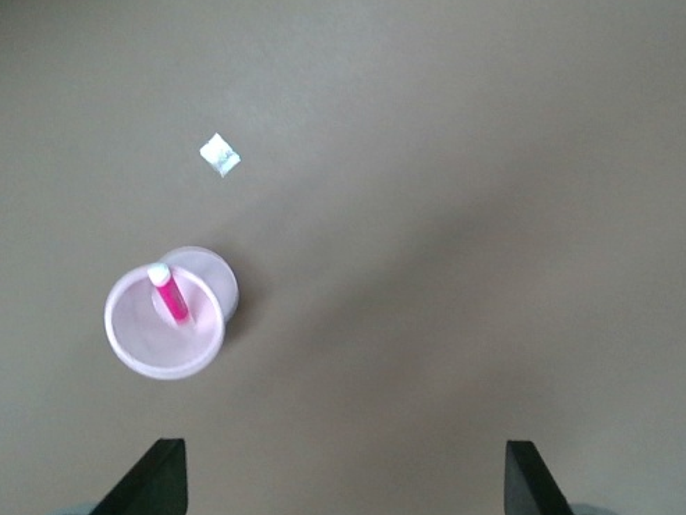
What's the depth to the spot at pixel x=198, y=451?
53.8 cm
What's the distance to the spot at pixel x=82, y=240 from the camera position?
50.4 cm
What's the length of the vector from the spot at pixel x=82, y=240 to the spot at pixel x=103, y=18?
19.4 cm
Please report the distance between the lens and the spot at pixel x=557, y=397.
53.8 cm
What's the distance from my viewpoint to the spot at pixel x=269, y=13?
47.2 cm
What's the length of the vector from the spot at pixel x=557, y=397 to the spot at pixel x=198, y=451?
36.2 cm
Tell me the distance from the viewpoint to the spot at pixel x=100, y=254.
50.6 cm
